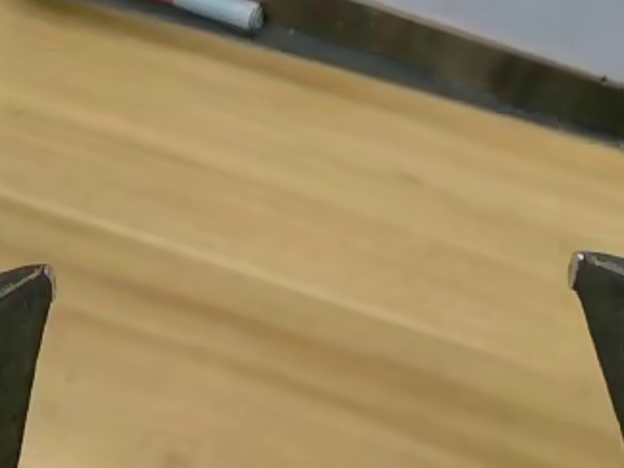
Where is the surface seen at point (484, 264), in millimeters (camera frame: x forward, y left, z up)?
(215, -48, -8)

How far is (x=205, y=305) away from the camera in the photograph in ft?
0.639

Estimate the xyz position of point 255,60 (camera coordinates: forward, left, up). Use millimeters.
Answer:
(252, 20, 59)

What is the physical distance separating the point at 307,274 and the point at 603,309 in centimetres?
11.1

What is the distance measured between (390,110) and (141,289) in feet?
0.335

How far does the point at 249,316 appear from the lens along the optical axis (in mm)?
194

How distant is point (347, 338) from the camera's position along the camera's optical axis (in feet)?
0.638

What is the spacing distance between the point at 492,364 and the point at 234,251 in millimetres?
73

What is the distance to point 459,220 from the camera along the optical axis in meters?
0.223

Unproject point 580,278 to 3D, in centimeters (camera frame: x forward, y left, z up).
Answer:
(10.6, -3.7, -0.6)

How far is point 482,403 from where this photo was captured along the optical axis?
190 millimetres

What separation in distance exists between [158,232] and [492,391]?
0.097 metres

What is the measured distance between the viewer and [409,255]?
0.213 meters

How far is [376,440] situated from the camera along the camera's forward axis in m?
0.179

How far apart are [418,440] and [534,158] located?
10.4cm

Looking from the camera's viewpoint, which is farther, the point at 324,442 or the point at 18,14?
the point at 18,14

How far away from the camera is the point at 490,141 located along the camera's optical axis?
24.2cm

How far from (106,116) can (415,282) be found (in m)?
0.107

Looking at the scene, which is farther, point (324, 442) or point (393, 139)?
point (393, 139)

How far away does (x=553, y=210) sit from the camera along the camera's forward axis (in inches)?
9.03
